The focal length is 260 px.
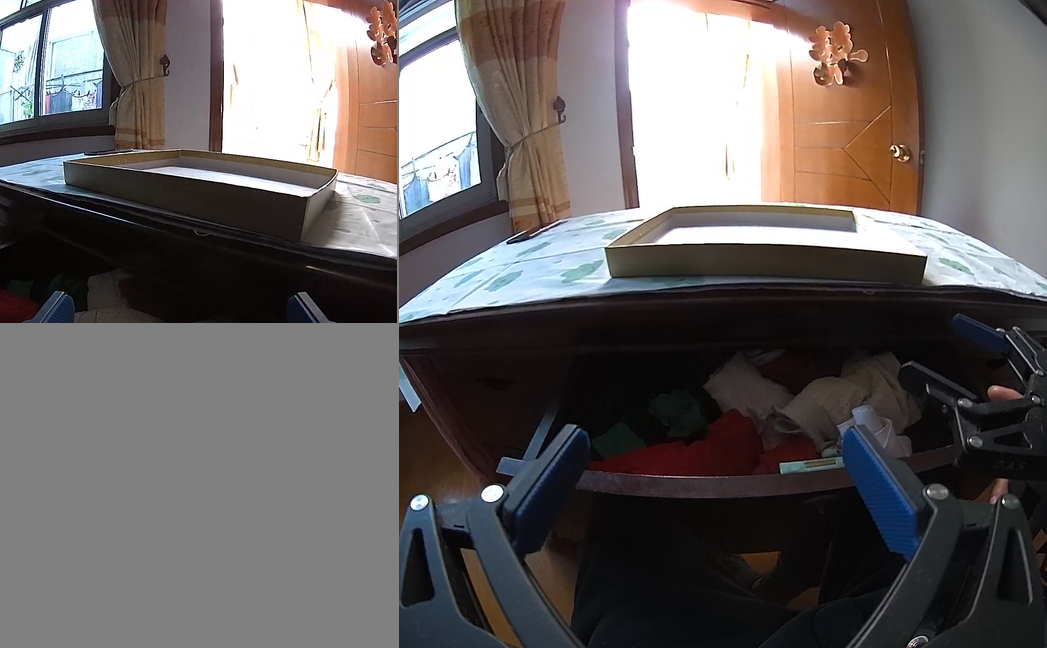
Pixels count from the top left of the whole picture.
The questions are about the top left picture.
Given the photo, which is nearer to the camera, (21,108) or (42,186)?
(42,186)

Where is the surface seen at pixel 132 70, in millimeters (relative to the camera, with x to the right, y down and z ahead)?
(-318, -470, 1206)

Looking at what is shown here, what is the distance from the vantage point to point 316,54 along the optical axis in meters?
2.64

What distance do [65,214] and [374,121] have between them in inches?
48.62

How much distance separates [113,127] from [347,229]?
1.27m

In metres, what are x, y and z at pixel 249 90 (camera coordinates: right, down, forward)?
(0.574, -0.822, 2.772)

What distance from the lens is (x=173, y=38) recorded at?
49.60 inches

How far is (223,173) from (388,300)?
0.31 m

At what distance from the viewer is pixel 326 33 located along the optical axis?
257.5cm

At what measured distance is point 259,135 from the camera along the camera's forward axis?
282.6 cm

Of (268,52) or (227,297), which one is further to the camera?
(268,52)

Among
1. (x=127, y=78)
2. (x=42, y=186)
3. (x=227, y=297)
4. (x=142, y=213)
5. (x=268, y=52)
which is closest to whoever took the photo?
(x=227, y=297)

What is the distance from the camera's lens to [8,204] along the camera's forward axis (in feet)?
1.03

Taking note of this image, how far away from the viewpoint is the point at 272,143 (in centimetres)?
282.2

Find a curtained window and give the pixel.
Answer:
(40, 71)

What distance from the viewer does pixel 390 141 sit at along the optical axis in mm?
855

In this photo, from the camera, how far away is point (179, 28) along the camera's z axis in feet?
4.11

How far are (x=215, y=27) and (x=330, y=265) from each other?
1385 mm
